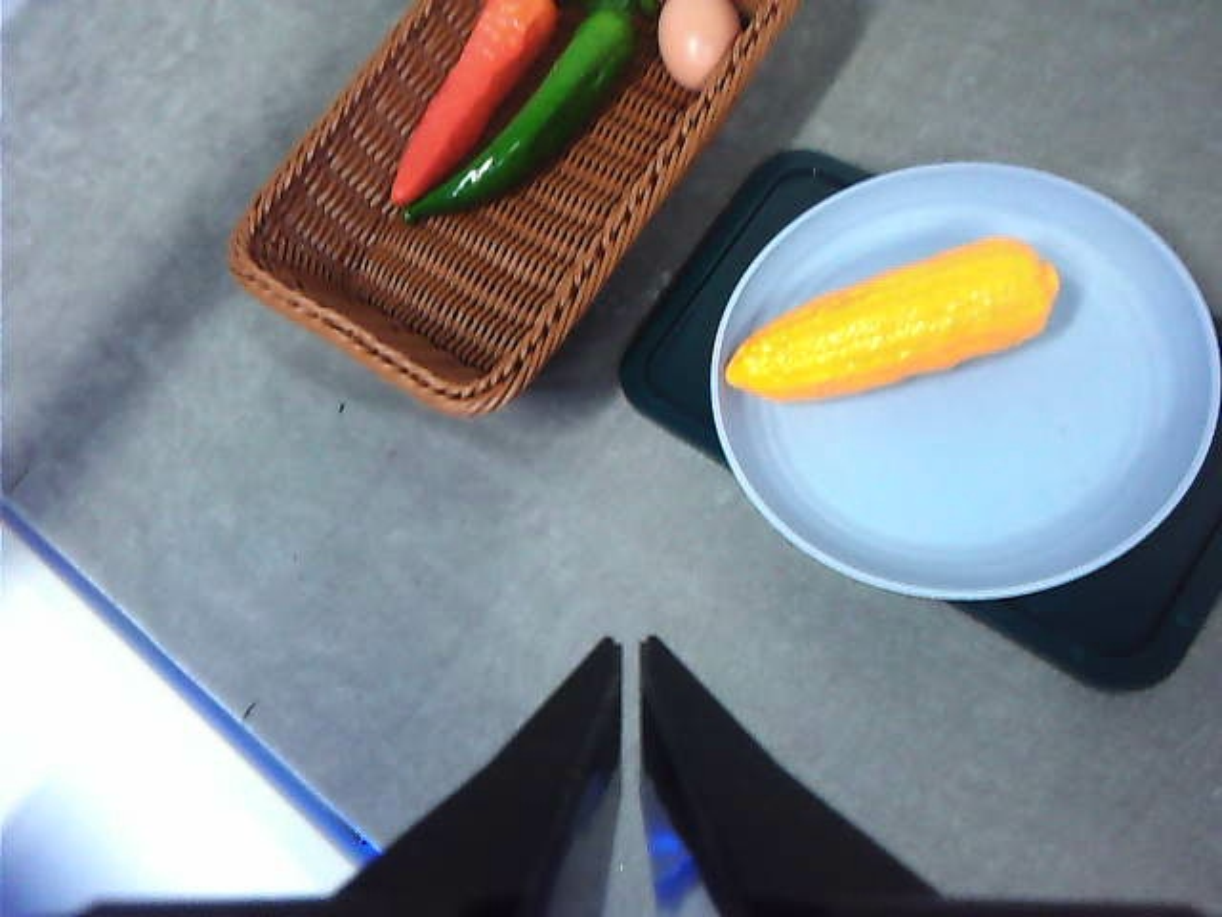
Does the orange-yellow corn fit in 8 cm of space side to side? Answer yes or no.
Yes.
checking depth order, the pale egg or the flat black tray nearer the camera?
Looks like the flat black tray.
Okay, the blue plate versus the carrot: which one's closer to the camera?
The blue plate.
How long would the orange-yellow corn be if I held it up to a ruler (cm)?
Maybe 14.0 cm.
